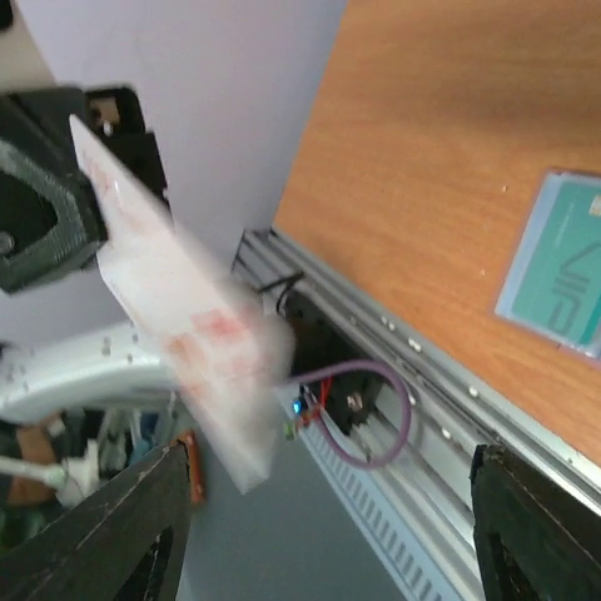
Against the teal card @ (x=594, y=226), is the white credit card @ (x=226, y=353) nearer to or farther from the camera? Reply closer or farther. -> closer
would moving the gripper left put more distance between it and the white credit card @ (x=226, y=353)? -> no
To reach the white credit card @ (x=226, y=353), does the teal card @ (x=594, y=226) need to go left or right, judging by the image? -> left
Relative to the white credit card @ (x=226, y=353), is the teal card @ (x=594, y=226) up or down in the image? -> up
